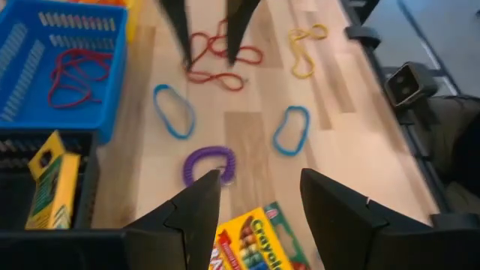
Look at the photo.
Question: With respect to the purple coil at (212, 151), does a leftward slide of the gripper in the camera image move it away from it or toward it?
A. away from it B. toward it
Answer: B.

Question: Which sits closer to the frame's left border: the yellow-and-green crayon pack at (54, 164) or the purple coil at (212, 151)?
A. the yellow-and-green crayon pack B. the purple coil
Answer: A.

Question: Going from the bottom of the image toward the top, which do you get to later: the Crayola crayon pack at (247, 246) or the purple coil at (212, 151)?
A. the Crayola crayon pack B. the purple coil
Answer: B.

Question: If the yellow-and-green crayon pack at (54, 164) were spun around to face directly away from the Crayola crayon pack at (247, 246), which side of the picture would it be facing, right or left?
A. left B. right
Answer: A.

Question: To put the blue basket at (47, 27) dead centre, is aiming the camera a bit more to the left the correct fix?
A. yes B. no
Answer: A.

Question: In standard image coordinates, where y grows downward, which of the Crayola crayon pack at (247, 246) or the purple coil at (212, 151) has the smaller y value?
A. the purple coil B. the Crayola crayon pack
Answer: A.

